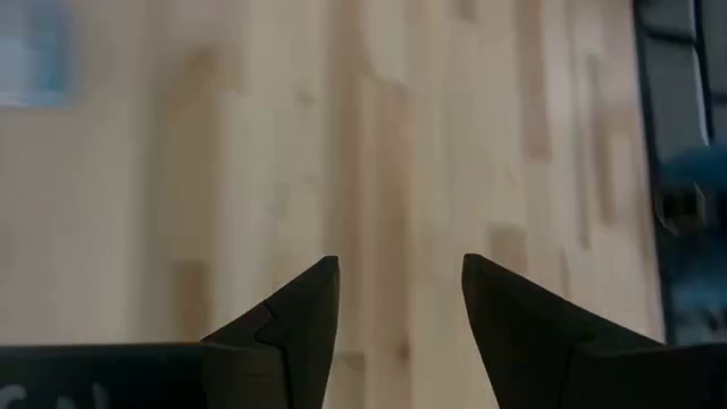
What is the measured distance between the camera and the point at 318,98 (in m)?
0.356

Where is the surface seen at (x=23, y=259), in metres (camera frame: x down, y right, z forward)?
(0.038, -0.261, 0.276)

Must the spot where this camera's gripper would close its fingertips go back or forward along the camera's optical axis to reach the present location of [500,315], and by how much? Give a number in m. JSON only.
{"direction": "back", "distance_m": 0.028}

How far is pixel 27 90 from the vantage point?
291mm

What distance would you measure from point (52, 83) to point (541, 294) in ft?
1.264

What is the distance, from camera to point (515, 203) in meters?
0.401

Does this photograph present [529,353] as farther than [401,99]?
No

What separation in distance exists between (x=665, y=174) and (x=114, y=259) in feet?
2.009

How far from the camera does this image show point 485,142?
40.0 centimetres

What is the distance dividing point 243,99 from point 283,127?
44 millimetres

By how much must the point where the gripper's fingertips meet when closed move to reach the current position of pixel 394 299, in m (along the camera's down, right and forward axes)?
(0.067, 0.016, 0.240)

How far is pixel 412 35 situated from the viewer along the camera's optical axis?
0.393m

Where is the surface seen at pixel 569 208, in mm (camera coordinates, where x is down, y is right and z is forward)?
(-1, 233, 420)

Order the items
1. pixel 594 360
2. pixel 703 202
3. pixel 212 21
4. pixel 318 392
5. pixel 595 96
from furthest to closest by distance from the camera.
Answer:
1. pixel 595 96
2. pixel 703 202
3. pixel 212 21
4. pixel 318 392
5. pixel 594 360

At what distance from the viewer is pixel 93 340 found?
28.1 centimetres

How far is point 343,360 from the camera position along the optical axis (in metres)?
0.330

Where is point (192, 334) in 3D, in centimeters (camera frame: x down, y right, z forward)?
(10.3, -14.3, 30.0)

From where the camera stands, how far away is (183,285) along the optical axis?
0.995 ft

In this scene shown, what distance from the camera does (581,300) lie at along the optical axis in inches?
16.03

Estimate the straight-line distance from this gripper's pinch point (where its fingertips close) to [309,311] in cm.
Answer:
4.3

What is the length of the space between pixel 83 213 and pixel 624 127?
586 millimetres

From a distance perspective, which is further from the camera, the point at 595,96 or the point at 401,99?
the point at 595,96

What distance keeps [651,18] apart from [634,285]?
0.360 meters

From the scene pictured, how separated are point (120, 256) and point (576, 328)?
0.329 m

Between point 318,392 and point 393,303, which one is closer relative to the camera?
point 318,392

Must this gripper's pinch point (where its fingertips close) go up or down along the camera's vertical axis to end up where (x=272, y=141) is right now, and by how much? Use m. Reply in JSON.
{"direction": "up", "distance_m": 0.081}

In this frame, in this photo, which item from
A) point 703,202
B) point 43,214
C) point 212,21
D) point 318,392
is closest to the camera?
point 318,392
